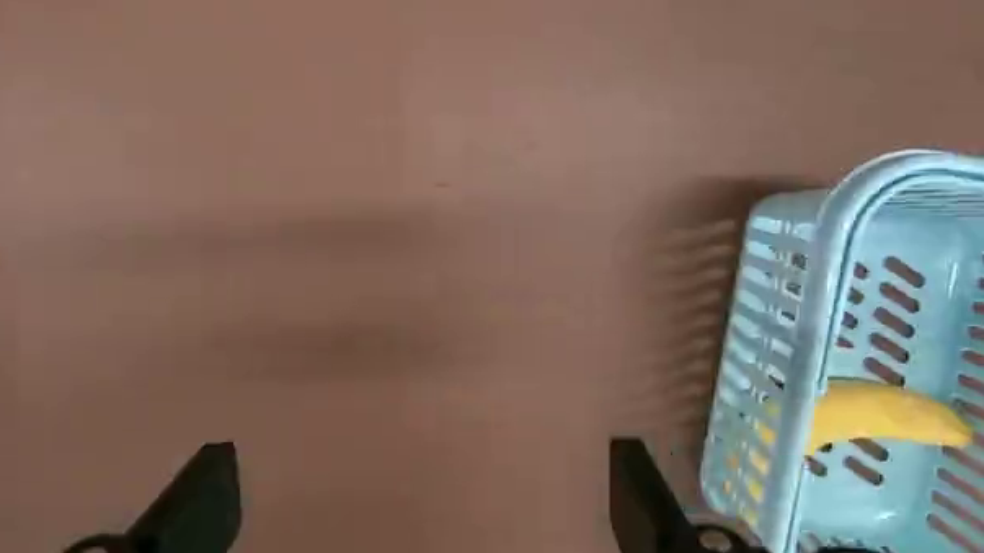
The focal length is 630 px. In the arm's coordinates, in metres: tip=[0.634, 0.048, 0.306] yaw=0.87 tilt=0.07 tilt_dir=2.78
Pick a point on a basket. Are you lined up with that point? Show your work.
Basket: pixel (865, 302)
Where the gripper would land: (463, 277)
Gap right in the image ≈ 0.282 m
Gap up in the image ≈ -0.019 m
Image right, in the arm's axes = (cos(yaw), sin(yaw)) = (cos(0.87), sin(0.87)) = (0.645, 0.764)
Image up, in the arm's axes = (-sin(yaw), cos(yaw)) = (-0.764, 0.645)
Move = gap right · image right + gap up · image up = 0.282 · (0.645, 0.764) + (-0.019) · (-0.764, 0.645) = (0.196, 0.203) m
Target = tip + move = (0.634, 0.048) + (0.196, 0.203) = (0.830, 0.251) m
Length of the move = √(0.196² + 0.203²) = 0.282 m
Lined up (within 0.02 m)? 0.282 ≥ 0.02, so no
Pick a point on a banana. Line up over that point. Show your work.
Banana: pixel (855, 408)
Where the gripper would land: (463, 277)
Gap right in the image ≈ 0.250 m
Gap up in the image ≈ -0.079 m
Image right, in the arm's axes = (cos(yaw), sin(yaw)) = (cos(0.87), sin(0.87)) = (0.645, 0.764)
Image up, in the arm's axes = (-sin(yaw), cos(yaw)) = (-0.764, 0.645)
Move = gap right · image right + gap up · image up = 0.250 · (0.645, 0.764) + (-0.079) · (-0.764, 0.645) = (0.222, 0.140) m
Target = tip + move = (0.634, 0.048) + (0.222, 0.140) = (0.856, 0.188) m
Length of the move = √(0.222² + 0.140²) = 0.262 m
Lined up before the move (within 0.02 m)? 0.262 ≥ 0.02, so no
